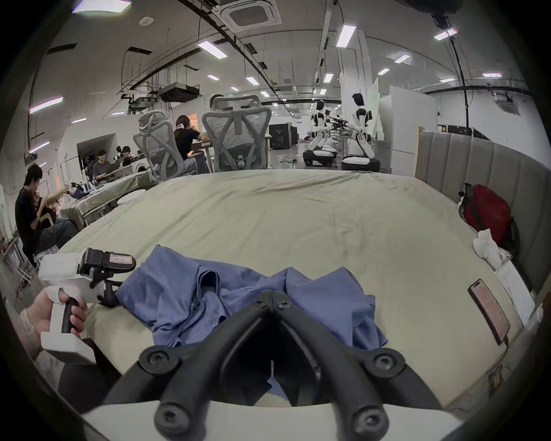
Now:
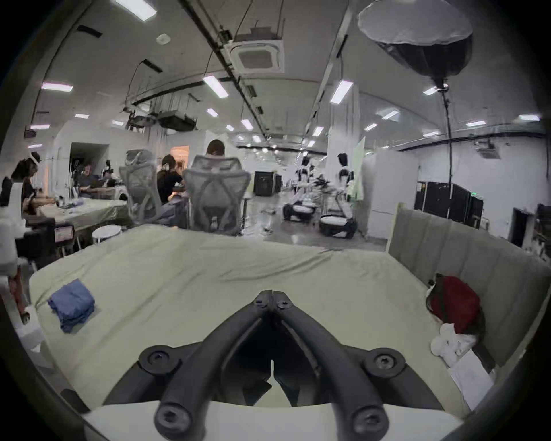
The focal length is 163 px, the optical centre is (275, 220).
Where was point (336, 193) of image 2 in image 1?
[355, 133]
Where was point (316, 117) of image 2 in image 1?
[323, 65]
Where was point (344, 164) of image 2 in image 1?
[360, 103]
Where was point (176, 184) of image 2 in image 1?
[194, 141]
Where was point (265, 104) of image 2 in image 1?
[268, 59]
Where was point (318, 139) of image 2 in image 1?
[329, 86]
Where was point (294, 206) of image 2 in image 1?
[314, 151]
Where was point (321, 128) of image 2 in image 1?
[331, 75]
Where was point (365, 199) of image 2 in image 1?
[386, 140]
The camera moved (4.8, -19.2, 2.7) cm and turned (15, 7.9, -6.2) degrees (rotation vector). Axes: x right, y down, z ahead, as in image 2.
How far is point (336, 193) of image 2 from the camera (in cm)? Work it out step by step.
In image 1: (355, 133)
Lens distortion: too large to triangulate
Estimated depth ≈ 285.4 cm
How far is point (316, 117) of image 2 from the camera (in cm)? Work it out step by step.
In image 1: (323, 65)
Lens distortion: too large to triangulate
Estimated depth ≈ 594.5 cm
